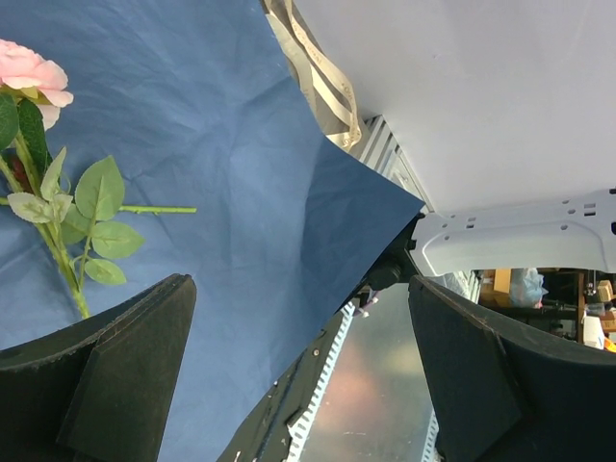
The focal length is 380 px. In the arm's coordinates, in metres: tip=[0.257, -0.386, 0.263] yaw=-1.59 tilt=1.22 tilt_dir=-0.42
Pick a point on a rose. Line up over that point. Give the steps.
Rose: at (24, 69)
Spot straight below the gripper: (87, 290)
Offset right in the picture ≈ -0.069 m
Offset up in the picture ≈ 0.143 m
Picture right, in the arm's axes = (cos(yaw), sin(yaw)) = (cos(-1.59), sin(-1.59)) = (-0.019, -1.000)
Picture up, in the arm's axes = (-sin(yaw), cos(yaw)) = (1.000, -0.019)
Move = offset right × picture right + offset up × picture up = -0.069 × (-0.019, -1.000) + 0.143 × (1.000, -0.019) = (0.144, 0.066) m
Goal = tip + move = (0.257, -0.386) + (0.144, 0.066) = (0.401, -0.320) m
Length of the move = √(0.144² + 0.066²) = 0.158 m
Lined up to begin with (within 0.02 m)? 0.158 ≥ 0.02, so no
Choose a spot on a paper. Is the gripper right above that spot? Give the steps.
Paper: at (187, 93)
Spot straight below the gripper: (87, 290)
Offset right in the picture ≈ 0.075 m
Offset up in the picture ≈ 0.206 m
Picture right, in the arm's axes = (cos(yaw), sin(yaw)) = (cos(-1.59), sin(-1.59)) = (-0.019, -1.000)
Picture up, in the arm's axes = (-sin(yaw), cos(yaw)) = (1.000, -0.019)
Move = offset right × picture right + offset up × picture up = 0.075 × (-0.019, -1.000) + 0.206 × (1.000, -0.019) = (0.205, -0.079) m
Goal = tip + move = (0.257, -0.386) + (0.205, -0.079) = (0.462, -0.465) m
Length of the move = √(0.205² + (-0.079)²) = 0.220 m
Lined up (within 0.02 m)? 0.220 ≥ 0.02, so no
